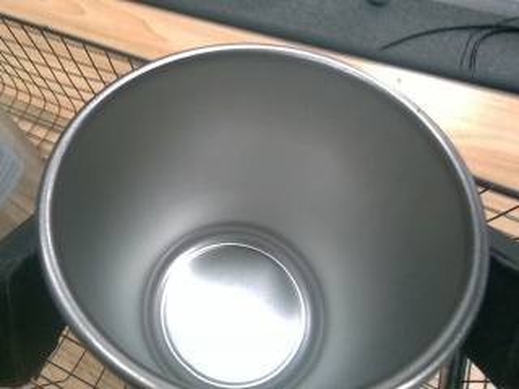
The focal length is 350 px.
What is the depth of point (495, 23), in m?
1.20
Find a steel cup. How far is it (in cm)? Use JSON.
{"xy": [260, 219], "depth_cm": 11.5}
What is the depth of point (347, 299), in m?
0.10
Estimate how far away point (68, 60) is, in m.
0.27
